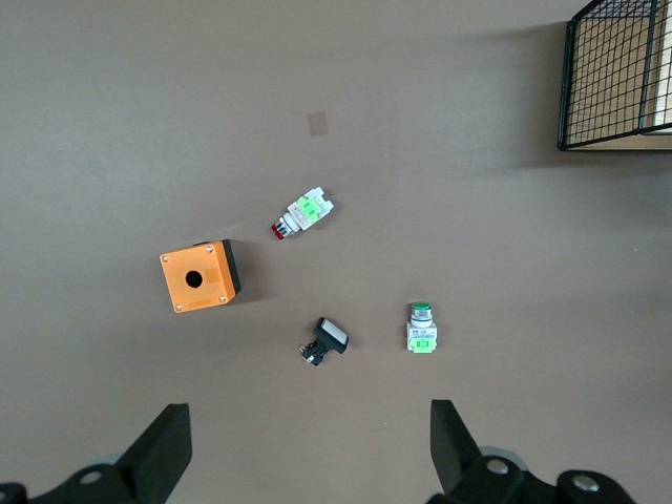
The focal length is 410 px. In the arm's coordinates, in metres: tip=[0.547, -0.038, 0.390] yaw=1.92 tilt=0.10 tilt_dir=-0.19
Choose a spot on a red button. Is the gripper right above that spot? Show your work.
Red button: at (302, 215)
Where the gripper would land: (346, 252)
Offset right in the image: about -0.054 m
Offset up in the image: about 0.053 m
Image right, in the arm's axes = (cos(yaw), sin(yaw)) = (cos(1.92), sin(1.92)) = (-0.342, 0.940)
Image up, in the arm's axes = (-sin(yaw), cos(yaw)) = (-0.940, -0.342)
Move = offset right * image right + offset up * image up = -0.054 * (-0.342, 0.940) + 0.053 * (-0.940, -0.342) = (-0.031, -0.069) m
Goal = tip + move = (0.547, -0.038) + (-0.031, -0.069) = (0.516, -0.107) m
Length of the move = sqrt((-0.031)^2 + (-0.069)^2) = 0.076 m
Lined up (within 0.02 m)? 0.076 >= 0.02, so no
